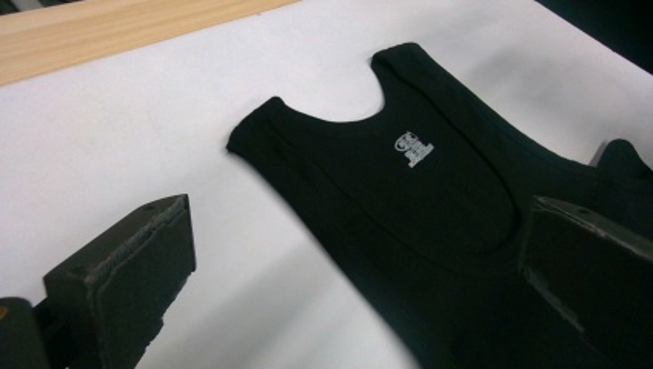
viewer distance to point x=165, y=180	18.7 cm
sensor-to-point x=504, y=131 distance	28.3 cm
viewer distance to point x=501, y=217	23.1 cm
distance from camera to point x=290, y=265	17.9 cm
